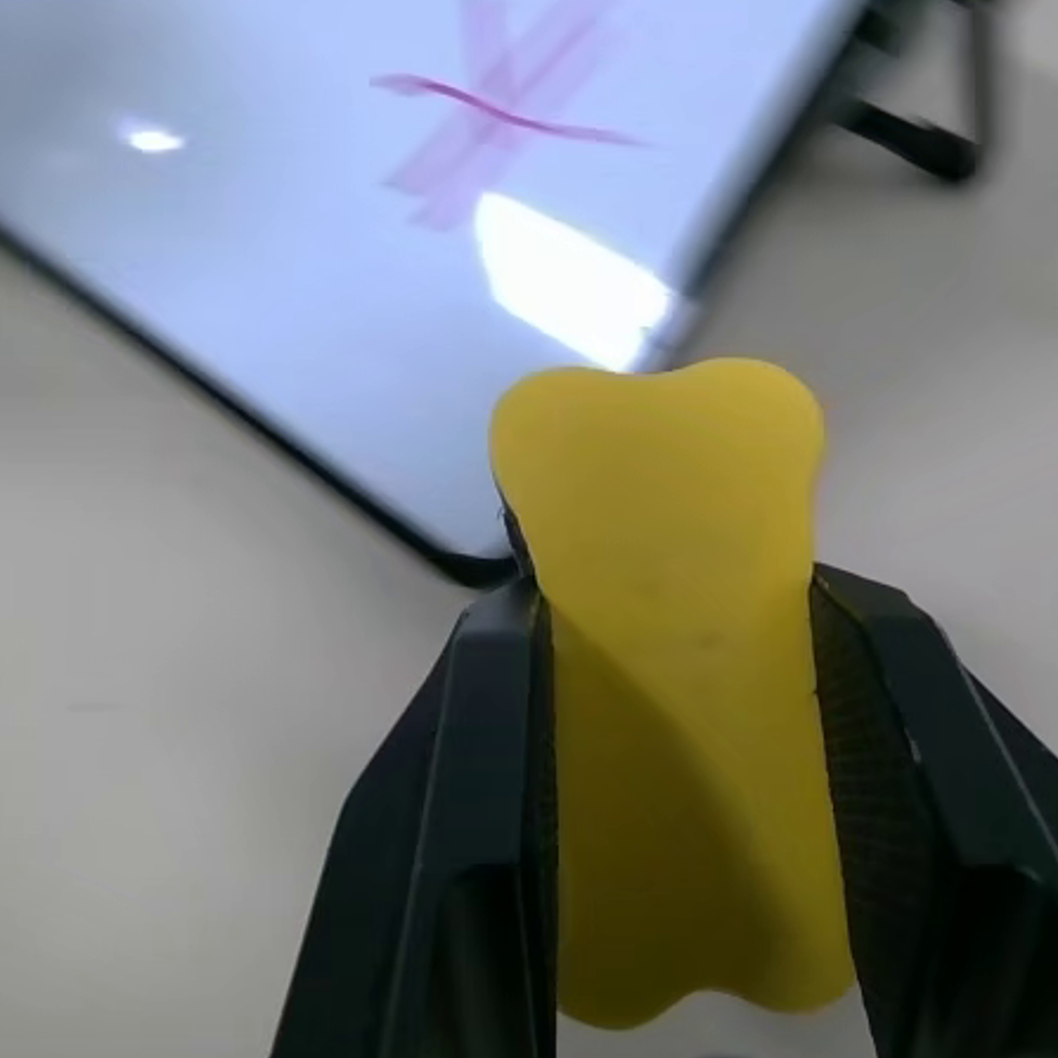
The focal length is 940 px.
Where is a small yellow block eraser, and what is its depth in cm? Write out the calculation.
Pixel: (671, 737)
Edges: (652, 378), (709, 988)
Apparent span = √((709 − 652)² + (988 − 378)²) = 613 px
Actual span ≈ 6.1 cm
Distance from the camera = focal length × actual span / apparent span = 940 × 6.1 / 613 = 9.4 cm
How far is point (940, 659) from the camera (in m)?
0.074
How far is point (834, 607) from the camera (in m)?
0.085
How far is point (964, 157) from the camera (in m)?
0.217
